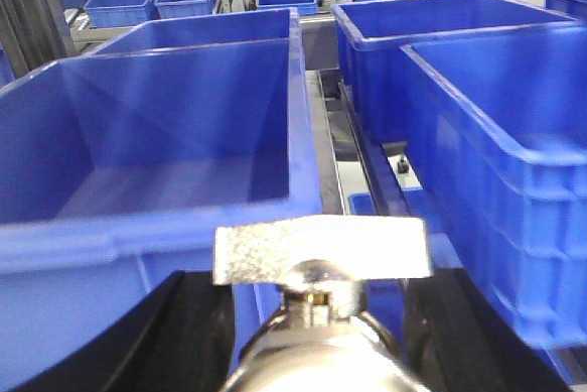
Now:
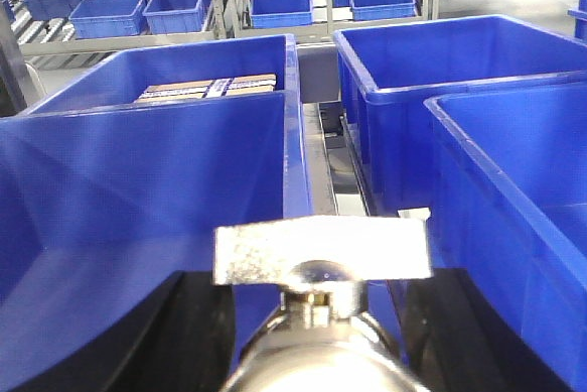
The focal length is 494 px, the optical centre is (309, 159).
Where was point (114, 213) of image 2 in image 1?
[151, 139]
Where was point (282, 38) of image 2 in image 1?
[287, 11]
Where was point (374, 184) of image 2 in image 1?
[363, 125]
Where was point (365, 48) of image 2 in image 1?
[360, 19]
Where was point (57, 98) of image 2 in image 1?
[103, 49]
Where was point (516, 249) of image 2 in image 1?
[456, 131]
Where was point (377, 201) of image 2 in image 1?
[365, 137]
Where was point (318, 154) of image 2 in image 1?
[318, 105]
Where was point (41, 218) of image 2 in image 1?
[93, 142]
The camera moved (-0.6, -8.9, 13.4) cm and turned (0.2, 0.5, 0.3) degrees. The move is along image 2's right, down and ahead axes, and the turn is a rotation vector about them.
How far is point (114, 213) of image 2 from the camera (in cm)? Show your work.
In image 1: (151, 139)
Lens distortion: small
Without the rotation = (151, 139) rotated by (-0.2, -0.5, -0.3) degrees = (146, 142)
Parallax in y = 142 - 213 = -71 px
Pixels from centre = 142 - 159 = -17 px
Depth = (focal length × move down - pixels from centre × move ahead) / parallax = (494 × (-8.9) - (-17) × 13.4) / (-71) = (-4396.6 - (-227.8)) / (-71) = -4168.8 / (-71) = 58.7 cm
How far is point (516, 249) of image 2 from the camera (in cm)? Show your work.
In image 1: (456, 131)
Lens distortion: small
Without the rotation = (456, 131) rotated by (-0.2, -0.5, -0.3) degrees = (451, 132)
Parallax in y = 132 - 249 = -117 px
Pixels from centre = 132 - 159 = -27 px
Depth = (focal length × move down - pixels from centre × move ahead) / parallax = (494 × (-8.9) - (-27) × 13.4) / (-117) = (-4396.6 - (-361.8)) / (-117) = -4034.8 / (-117) = 34.5 cm
